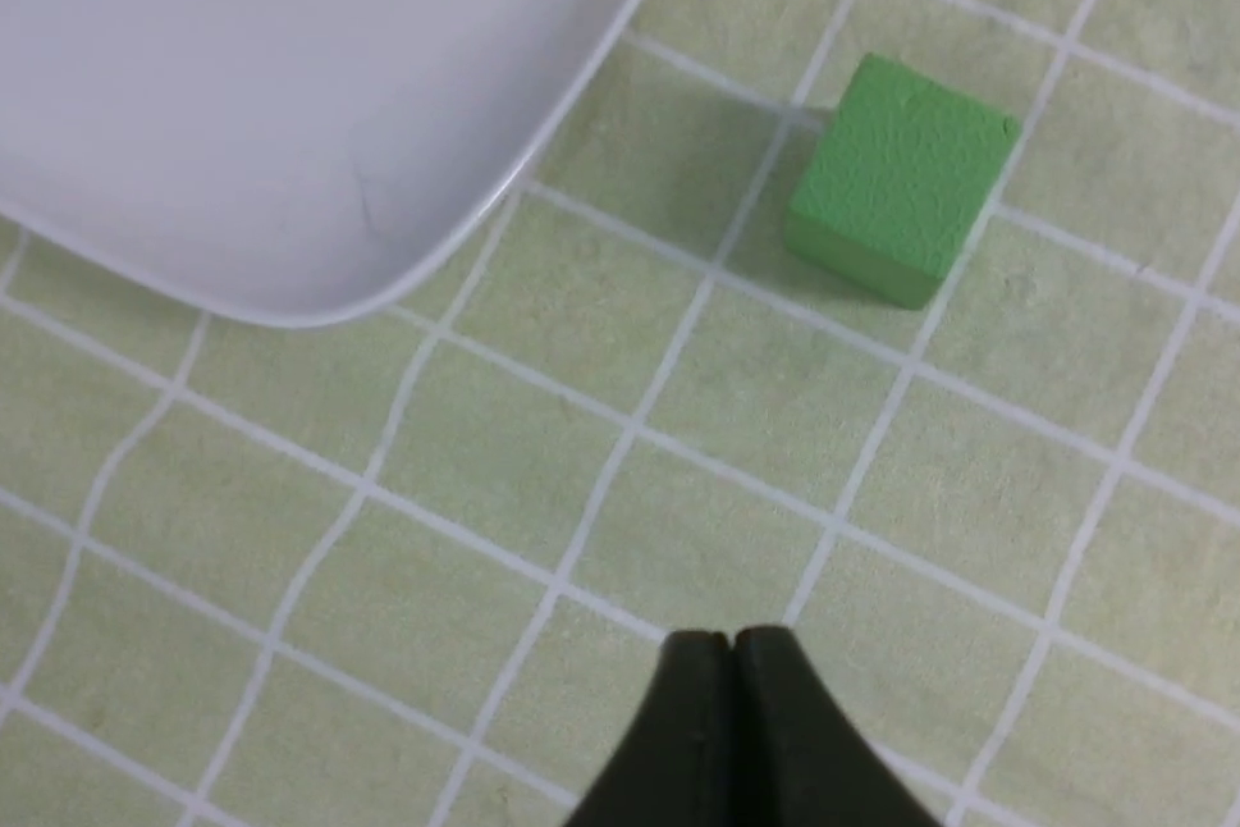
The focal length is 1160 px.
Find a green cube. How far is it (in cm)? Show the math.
Position in the image: (914, 150)
Endpoints: (819, 143), (974, 221)
Size in the image = sqrt((974 - 819)**2 + (221 - 143)**2) = 174 px
True size ~ 3.4 cm
Depth = focal length * true size / size in the image = 1160 * 3.4 / 174 = 22.7 cm
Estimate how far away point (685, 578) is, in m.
0.25
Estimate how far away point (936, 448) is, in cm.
25.6
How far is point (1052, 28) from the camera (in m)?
0.27
